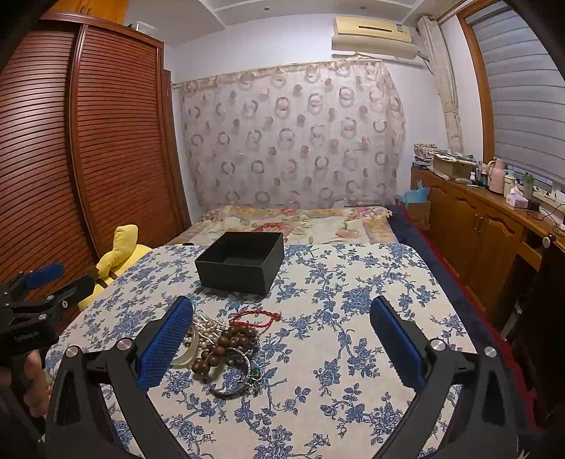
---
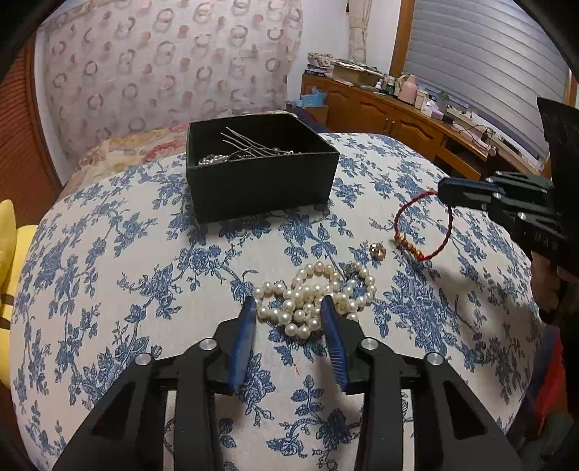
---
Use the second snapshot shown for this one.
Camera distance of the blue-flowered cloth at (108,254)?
About 0.5 ft.
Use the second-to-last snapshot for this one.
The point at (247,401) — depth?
About 0.6 ft.
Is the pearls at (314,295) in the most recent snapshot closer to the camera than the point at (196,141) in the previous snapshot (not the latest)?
Yes.
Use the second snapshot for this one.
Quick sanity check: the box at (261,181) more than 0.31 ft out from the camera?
Yes.
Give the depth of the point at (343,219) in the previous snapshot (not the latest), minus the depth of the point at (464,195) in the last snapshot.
4.0 ft.
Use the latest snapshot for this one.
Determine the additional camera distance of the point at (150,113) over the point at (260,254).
About 3.9 ft.
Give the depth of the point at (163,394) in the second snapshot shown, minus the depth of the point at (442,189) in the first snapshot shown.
-4.3 ft.
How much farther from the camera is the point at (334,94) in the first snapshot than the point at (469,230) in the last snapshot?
5.0 ft.
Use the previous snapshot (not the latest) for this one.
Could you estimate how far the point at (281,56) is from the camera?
About 5.3 ft.
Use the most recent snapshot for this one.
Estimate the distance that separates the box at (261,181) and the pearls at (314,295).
About 0.3 ft.
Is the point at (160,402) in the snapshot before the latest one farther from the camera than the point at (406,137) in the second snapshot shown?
No.
